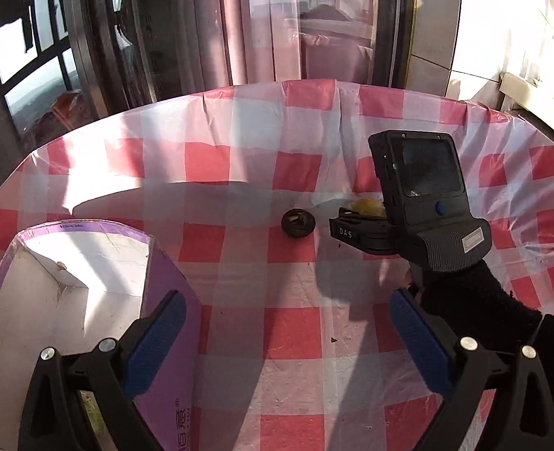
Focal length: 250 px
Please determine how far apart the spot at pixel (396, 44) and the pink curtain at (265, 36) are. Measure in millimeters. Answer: 264
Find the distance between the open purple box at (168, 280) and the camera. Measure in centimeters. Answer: 17.4
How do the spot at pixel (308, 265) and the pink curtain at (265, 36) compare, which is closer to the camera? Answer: spot at pixel (308, 265)
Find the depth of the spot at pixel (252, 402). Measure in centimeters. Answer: 18.6
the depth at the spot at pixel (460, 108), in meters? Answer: 0.241
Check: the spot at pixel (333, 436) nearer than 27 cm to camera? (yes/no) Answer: Yes.
